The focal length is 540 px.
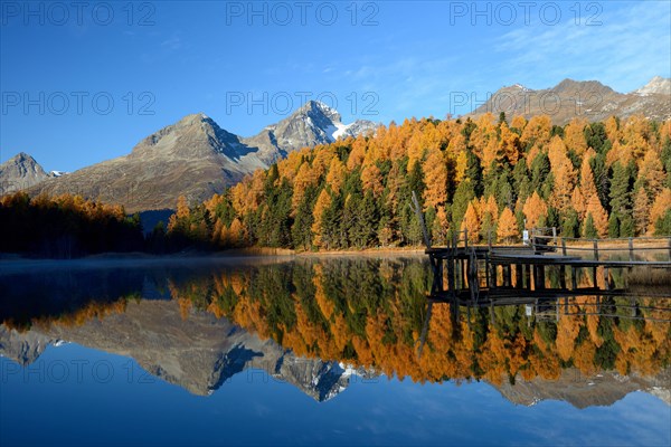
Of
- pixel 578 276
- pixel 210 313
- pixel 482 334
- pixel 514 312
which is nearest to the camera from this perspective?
pixel 482 334

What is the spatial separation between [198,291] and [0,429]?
29.6 metres

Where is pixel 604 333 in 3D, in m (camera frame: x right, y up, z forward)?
(9.79, -4.01, 19.62)

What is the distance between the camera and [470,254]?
31.6 meters

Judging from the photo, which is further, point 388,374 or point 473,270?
point 473,270

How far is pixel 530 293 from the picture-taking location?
102 ft

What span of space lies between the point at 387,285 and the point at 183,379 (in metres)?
23.5

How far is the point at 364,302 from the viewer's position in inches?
1189

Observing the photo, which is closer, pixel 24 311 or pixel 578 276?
pixel 24 311

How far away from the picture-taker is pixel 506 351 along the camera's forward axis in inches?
687

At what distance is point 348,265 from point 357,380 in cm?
4851

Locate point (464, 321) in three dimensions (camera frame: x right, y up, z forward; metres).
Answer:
(5.46, -4.14, 22.80)

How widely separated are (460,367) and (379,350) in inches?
137

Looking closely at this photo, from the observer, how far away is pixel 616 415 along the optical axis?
12.0m

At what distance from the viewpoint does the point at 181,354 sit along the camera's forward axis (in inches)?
799

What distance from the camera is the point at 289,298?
3372 centimetres

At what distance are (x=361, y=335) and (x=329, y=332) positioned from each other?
5.73 feet

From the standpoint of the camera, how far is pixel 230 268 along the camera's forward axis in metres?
71.3

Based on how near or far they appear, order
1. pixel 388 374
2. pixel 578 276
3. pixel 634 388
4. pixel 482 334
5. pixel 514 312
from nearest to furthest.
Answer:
pixel 634 388
pixel 388 374
pixel 482 334
pixel 514 312
pixel 578 276

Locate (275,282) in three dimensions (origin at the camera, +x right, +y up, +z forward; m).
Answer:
(-5.08, -4.99, 45.81)

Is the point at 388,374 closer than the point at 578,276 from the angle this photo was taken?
Yes

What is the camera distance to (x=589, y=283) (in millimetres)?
36719

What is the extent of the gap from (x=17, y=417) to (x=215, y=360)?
716 centimetres
